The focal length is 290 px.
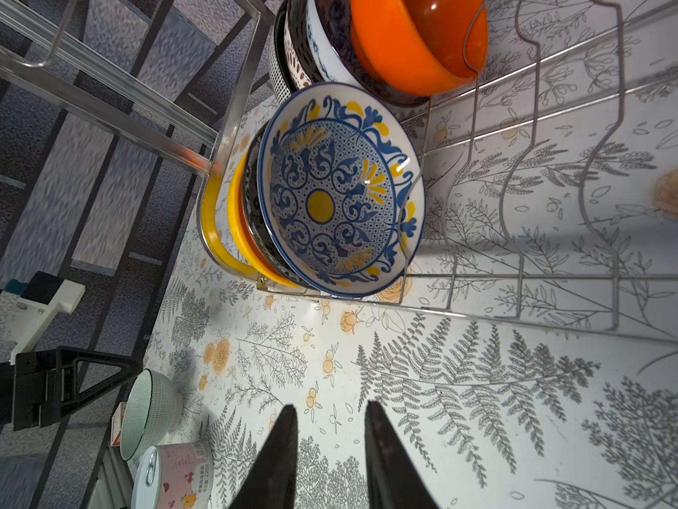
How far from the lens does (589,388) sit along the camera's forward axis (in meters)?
0.153

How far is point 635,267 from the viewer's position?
0.509ft

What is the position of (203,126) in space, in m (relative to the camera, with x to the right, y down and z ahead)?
(-0.361, -0.317, 0.742)

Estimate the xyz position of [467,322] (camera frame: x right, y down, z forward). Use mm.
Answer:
(89, 44, 201)

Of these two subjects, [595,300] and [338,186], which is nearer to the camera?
[595,300]

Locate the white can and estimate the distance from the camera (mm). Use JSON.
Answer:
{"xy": [182, 478], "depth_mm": 312}

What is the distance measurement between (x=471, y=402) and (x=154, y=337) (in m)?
0.663

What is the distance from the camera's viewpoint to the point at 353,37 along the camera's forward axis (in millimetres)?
195

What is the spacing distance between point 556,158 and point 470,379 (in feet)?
0.483

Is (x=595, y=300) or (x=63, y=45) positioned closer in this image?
(x=595, y=300)

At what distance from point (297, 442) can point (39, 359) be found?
34.0 cm

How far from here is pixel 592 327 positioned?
0.523ft

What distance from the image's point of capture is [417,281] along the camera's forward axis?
0.771 feet

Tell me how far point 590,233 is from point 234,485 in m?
0.385

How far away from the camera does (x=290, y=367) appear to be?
30.4 centimetres

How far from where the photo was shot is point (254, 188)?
6.59 inches

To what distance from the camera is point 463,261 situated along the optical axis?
0.216 metres

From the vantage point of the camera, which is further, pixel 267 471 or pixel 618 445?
pixel 618 445
